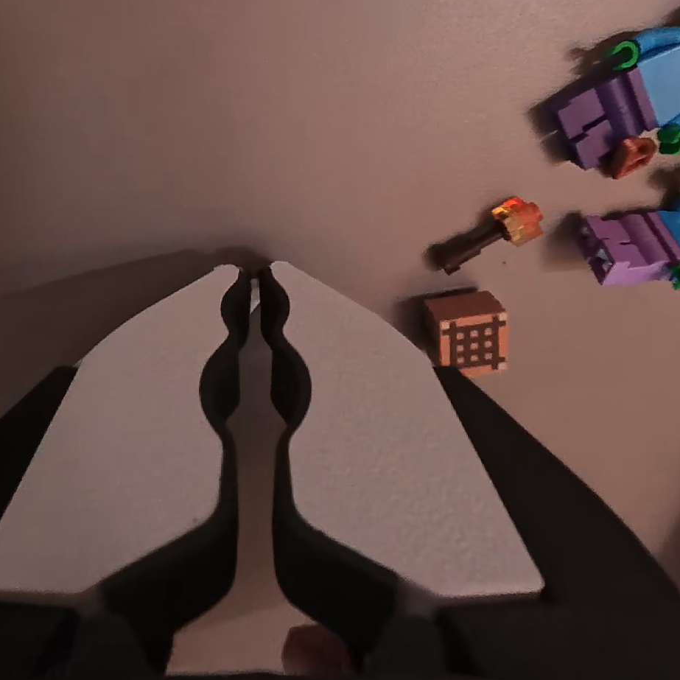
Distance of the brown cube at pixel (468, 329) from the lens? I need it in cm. 14.3
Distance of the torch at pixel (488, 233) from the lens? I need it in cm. 14.4
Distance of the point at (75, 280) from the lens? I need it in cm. 13.8
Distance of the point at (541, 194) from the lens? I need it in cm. 14.7
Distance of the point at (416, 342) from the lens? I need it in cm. 16.0
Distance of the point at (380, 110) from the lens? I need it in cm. 13.2
